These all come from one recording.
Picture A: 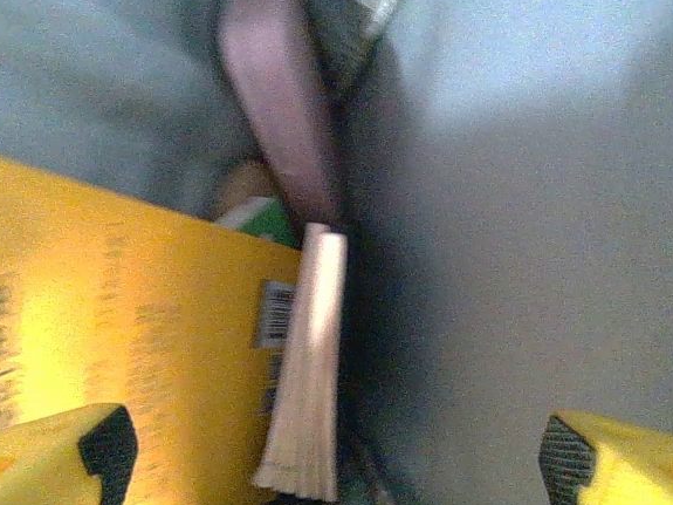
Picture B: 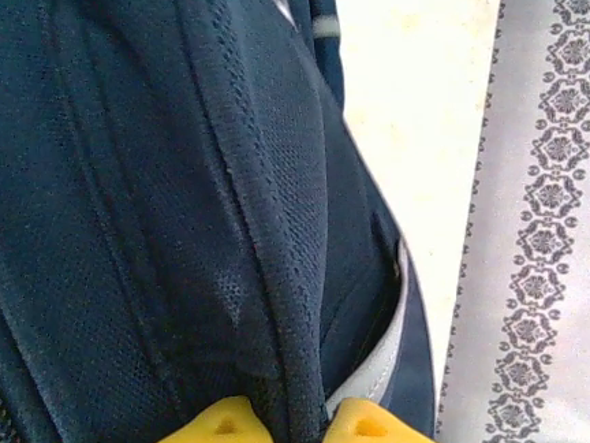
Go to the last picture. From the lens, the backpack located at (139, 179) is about four inches away.
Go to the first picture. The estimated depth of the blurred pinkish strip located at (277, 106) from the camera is nine inches.
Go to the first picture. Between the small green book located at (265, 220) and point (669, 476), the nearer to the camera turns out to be point (669, 476).
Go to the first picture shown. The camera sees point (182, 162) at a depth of nine inches.
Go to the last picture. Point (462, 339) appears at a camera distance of thirty inches.
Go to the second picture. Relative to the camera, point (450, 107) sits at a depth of twenty-four inches.
